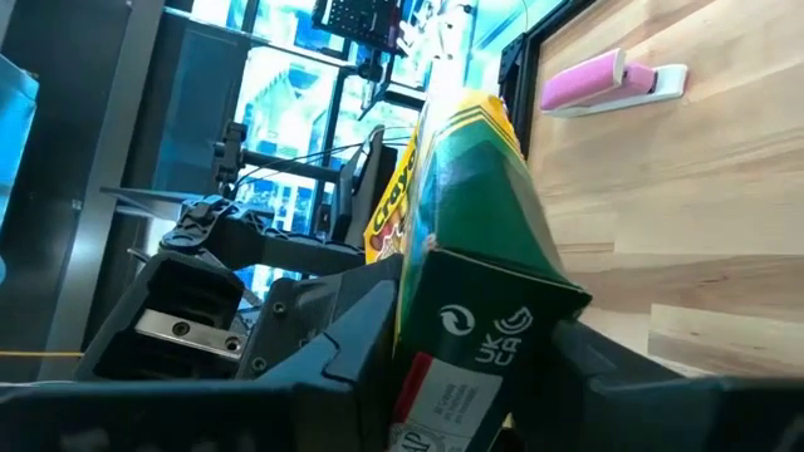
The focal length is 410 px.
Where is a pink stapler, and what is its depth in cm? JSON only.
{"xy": [607, 83], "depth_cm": 36.6}
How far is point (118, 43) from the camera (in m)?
2.607
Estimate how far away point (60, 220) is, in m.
2.393
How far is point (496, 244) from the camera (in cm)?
7.3
